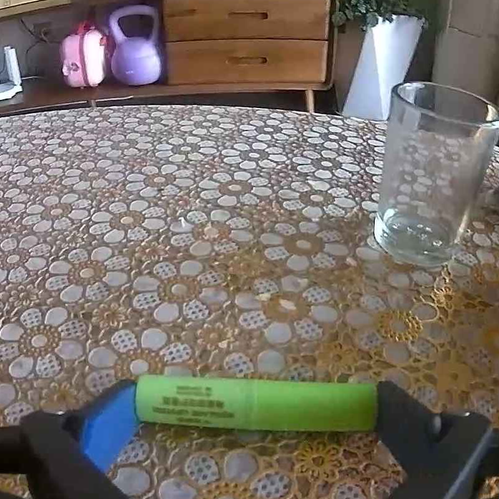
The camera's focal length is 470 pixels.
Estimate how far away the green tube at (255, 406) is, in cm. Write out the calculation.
True span ≈ 1.7 cm
Edge pixels: (255, 429), (257, 379)
Apparent span = √((257 - 255)² + (429 - 379)²) = 50 px
Distance from the camera = focal length × true span / apparent span = 470 × 1.7 / 50 = 16.0 cm
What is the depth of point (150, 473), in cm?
14.1
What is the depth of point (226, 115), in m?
0.363
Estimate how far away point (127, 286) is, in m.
0.208
